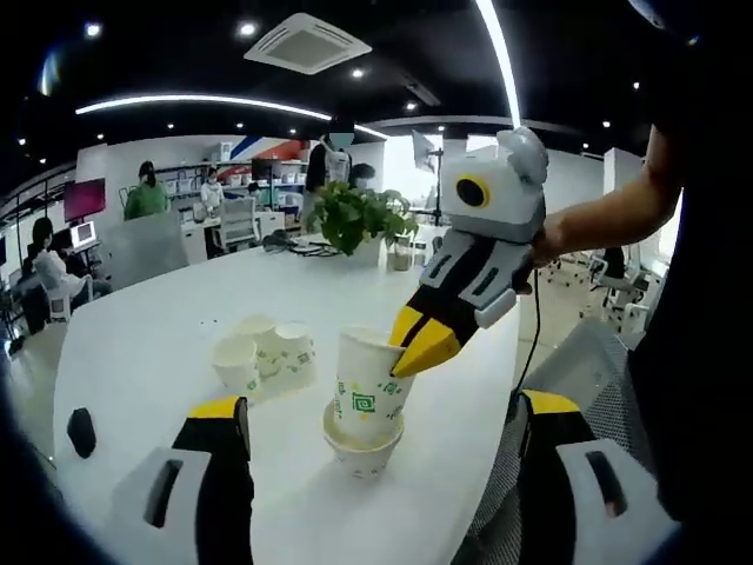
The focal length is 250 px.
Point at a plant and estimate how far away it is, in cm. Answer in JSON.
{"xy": [351, 214], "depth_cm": 77.1}
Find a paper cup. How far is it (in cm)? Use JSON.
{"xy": [370, 397], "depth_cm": 16.3}
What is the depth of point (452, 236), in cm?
20.8
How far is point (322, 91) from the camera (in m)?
3.400
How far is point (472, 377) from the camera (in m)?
0.374
